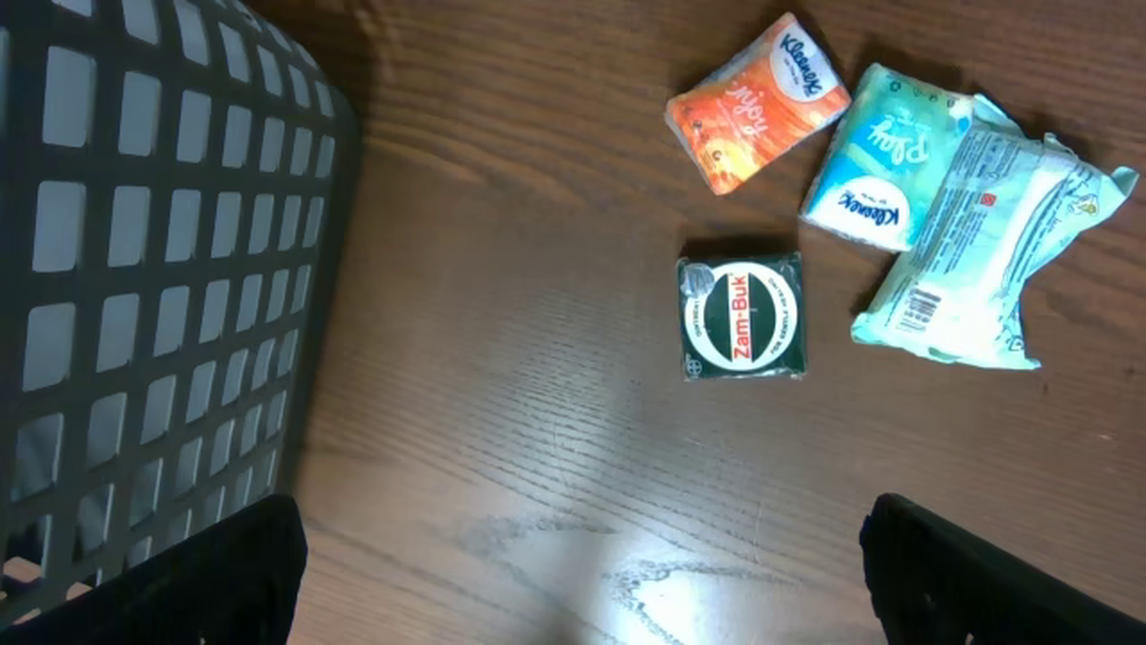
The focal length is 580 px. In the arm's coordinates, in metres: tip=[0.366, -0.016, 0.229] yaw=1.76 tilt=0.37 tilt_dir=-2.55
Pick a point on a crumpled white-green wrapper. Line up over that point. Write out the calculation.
Crumpled white-green wrapper: pixel (985, 242)
Spot straight below the gripper: (640, 332)
Gap right in the picture ≈ 0.155 m
Gap up in the picture ≈ 0.051 m
Picture right, in the arm's axes = (cos(yaw), sin(yaw)) = (cos(1.76), sin(1.76)) = (-0.188, 0.982)
Picture up, in the arm's axes = (-sin(yaw), cos(yaw)) = (-0.982, -0.188)
Move = gap right × picture right + gap up × picture up = 0.155 × (-0.188, 0.982) + 0.051 × (-0.982, -0.188) = (-0.079, 0.143) m
Goal = tip + move = (0.366, -0.016) + (-0.079, 0.143) = (0.287, 0.127) m
Length of the move = √((-0.079)² + 0.143²) = 0.163 m
Lined up before moving (within 0.02 m)? 0.163 ≥ 0.02, so no
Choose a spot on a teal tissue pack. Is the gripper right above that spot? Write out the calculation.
Teal tissue pack: pixel (887, 151)
Spot straight below the gripper: (640, 332)
Gap right in the picture ≈ 0.113 m
Gap up in the picture ≈ 0.092 m
Picture right, in the arm's axes = (cos(yaw), sin(yaw)) = (cos(1.76), sin(1.76)) = (-0.188, 0.982)
Picture up, in the arm's axes = (-sin(yaw), cos(yaw)) = (-0.982, -0.188)
Move = gap right × picture right + gap up × picture up = 0.113 × (-0.188, 0.982) + 0.092 × (-0.982, -0.188) = (-0.112, 0.094) m
Goal = tip + move = (0.366, -0.016) + (-0.112, 0.094) = (0.254, 0.078) m
Length of the move = √((-0.112)² + 0.094²) = 0.146 m
Lined up (within 0.02 m)? 0.146 ≥ 0.02, so no
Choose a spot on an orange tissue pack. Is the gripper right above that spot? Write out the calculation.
Orange tissue pack: pixel (756, 104)
Spot straight below the gripper: (640, 332)
Gap right in the picture ≈ 0.053 m
Gap up in the picture ≈ 0.114 m
Picture right, in the arm's axes = (cos(yaw), sin(yaw)) = (cos(1.76), sin(1.76)) = (-0.188, 0.982)
Picture up, in the arm's axes = (-sin(yaw), cos(yaw)) = (-0.982, -0.188)
Move = gap right × picture right + gap up × picture up = 0.053 × (-0.188, 0.982) + 0.114 × (-0.982, -0.188) = (-0.122, 0.031) m
Goal = tip + move = (0.366, -0.016) + (-0.122, 0.031) = (0.244, 0.015) m
Length of the move = √((-0.122)² + 0.031²) = 0.126 m
Lined up (within 0.02 m)? 0.126 ≥ 0.02, so no
